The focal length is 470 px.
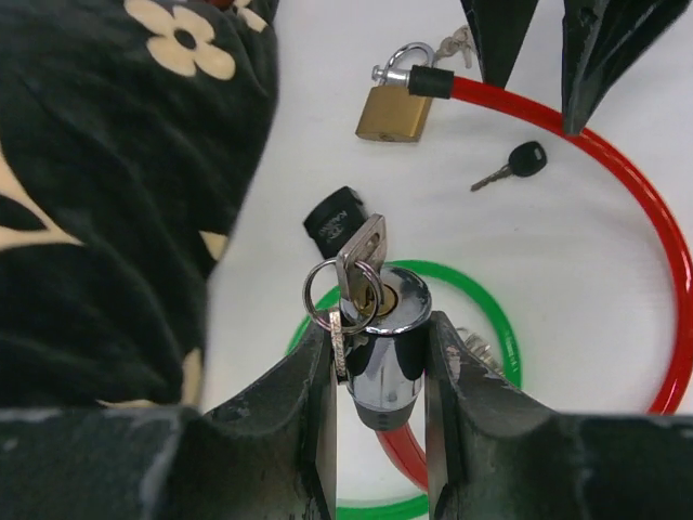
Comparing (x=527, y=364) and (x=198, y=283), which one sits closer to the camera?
(x=527, y=364)

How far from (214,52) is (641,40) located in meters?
0.42

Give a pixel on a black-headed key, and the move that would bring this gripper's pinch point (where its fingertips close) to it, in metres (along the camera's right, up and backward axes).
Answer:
(519, 163), offset (0.121, 0.094, -0.201)

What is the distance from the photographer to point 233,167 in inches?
20.18

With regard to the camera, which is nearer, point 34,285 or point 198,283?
point 34,285

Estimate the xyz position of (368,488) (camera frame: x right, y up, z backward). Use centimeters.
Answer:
(1.8, -17.5, -35.7)

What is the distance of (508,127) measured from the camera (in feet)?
1.21

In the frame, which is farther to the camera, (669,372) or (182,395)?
(182,395)

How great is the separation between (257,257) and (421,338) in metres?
0.39

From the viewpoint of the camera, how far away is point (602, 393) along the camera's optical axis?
0.920 feet

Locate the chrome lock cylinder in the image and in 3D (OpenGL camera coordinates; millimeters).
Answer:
(391, 347), at (12, -23, -122)

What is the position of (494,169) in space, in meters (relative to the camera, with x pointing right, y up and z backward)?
(0.119, 0.073, -0.366)

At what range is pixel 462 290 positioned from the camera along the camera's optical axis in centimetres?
34.4

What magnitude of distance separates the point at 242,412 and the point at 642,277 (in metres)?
0.29

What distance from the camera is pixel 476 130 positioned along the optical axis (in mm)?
386

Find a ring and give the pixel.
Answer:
(373, 317)

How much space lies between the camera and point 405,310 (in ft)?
0.41

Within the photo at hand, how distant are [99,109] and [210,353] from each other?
25.1cm

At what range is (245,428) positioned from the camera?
67mm

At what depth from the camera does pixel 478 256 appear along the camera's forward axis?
0.35 m

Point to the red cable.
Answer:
(685, 287)
